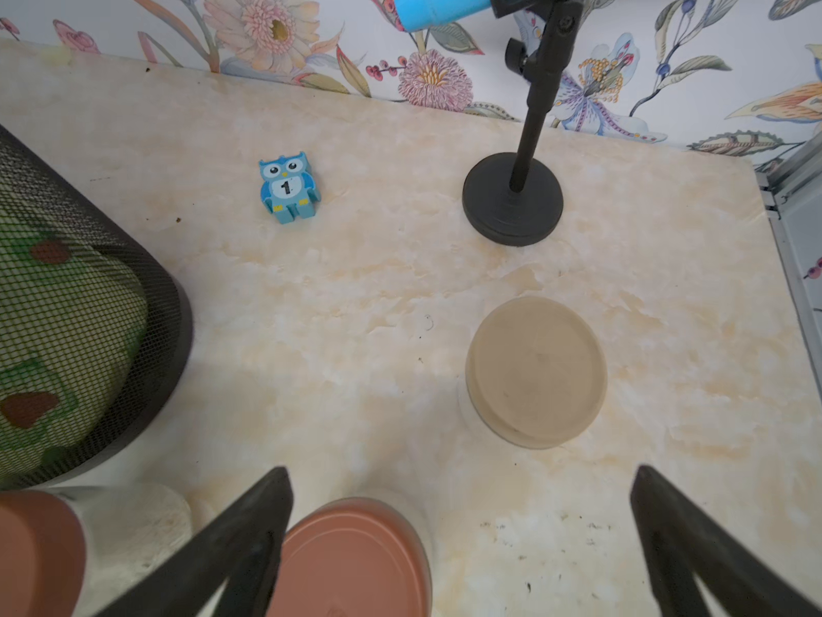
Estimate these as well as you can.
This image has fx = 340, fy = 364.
- Gripper aimed at the beige-lidded jar seen at (537,371), within 3.7 centimetres?
= no
- how far ahead along the gripper direction is the beige-lidded jar seen at (537,371)
(in cm)
= 9.9
- How should I move, left or right, to get my gripper in line with the microphone stand seen at (512,200)?
= right
